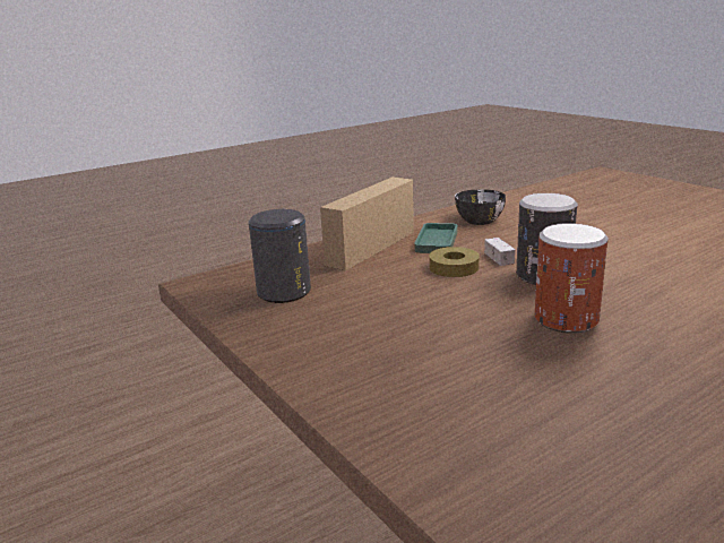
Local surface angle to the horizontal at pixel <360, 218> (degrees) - 90°
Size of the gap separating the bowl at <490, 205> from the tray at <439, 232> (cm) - 3.2 cm
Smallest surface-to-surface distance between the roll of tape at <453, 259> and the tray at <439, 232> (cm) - 2.1 cm
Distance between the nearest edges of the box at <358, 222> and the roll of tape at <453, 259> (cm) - 9.6 cm
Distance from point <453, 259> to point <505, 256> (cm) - 7.9 cm
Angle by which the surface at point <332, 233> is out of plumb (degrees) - 0°
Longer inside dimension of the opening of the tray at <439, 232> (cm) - 10.4 cm
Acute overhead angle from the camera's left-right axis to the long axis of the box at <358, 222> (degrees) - 55°
